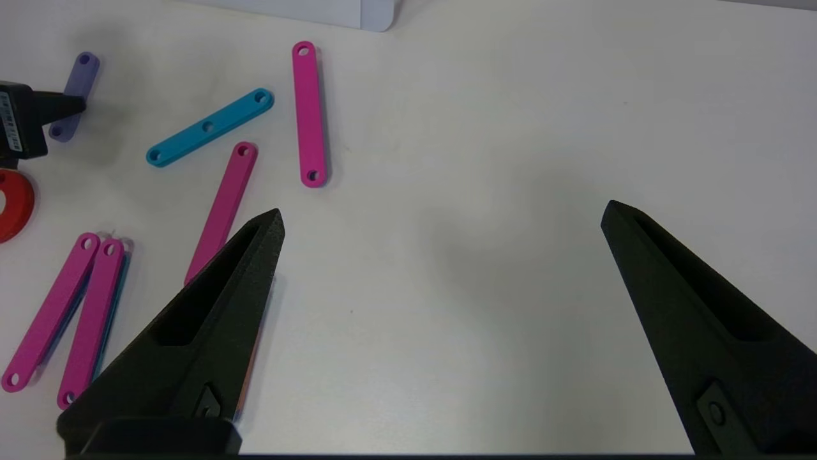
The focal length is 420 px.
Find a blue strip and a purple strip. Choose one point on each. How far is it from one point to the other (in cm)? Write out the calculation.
Blue strip: pixel (253, 104), depth ≈ 34.6 cm
Purple strip: pixel (86, 64), depth ≈ 37.5 cm
Offset in the image plane ≈ 17.0 cm
Depth offset = 37.5 − 34.6 = 2.9 cm
Total distance = √(offset in the image plane² + depth offset²) = √(17.0² + 2.9²) = 17.2 cm
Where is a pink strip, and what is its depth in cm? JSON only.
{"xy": [245, 152], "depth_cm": 34.6}
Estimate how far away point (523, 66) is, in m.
0.337
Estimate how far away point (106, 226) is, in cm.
34.7
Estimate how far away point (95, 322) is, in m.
0.316
